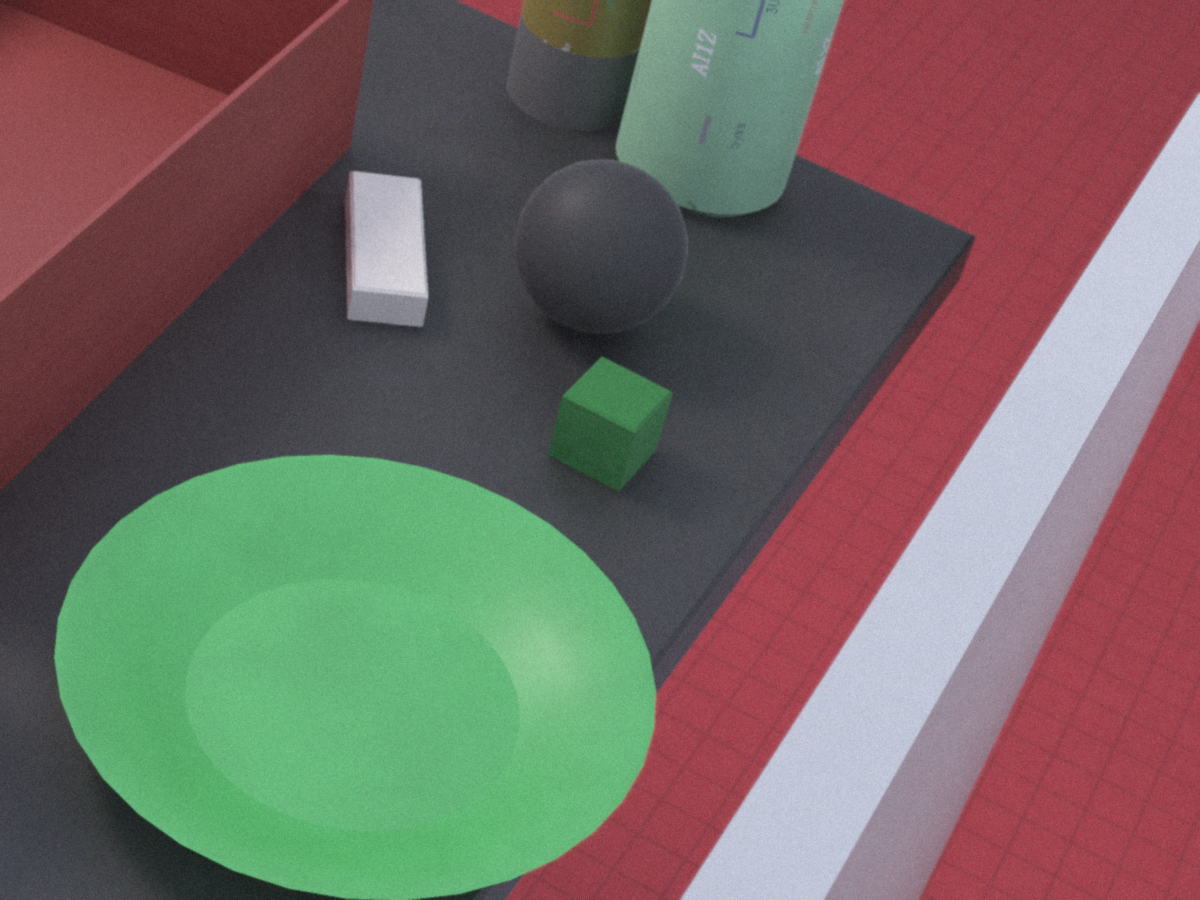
[INFO] the plate @ (355, 677) distance to camera: 0.730 m
[INFO] distance camera to the block @ (609, 423): 0.818 m
[INFO] range to the ball @ (601, 246): 0.858 m
[INFO] the surface at (559, 490) / the surface at (369, 72) distance: 0.291 m
[INFO] the surface at (369, 72) z distance from camera: 1.025 m
[INFO] camera depth of the surface at (416, 679): 0.735 m
[INFO] Euclidean distance the surface at (548, 553) to the ball @ (601, 246): 0.148 m
